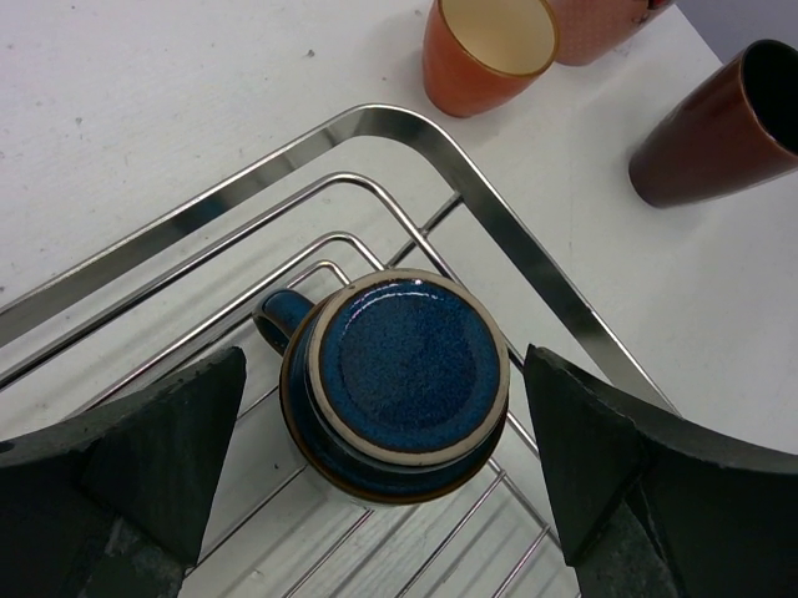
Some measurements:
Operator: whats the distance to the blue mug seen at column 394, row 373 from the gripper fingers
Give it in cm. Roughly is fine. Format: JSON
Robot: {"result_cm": 4}
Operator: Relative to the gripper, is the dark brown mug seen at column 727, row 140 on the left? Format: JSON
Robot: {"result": false}
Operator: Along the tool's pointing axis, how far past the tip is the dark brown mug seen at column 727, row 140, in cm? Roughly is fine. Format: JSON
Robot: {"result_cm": 14}
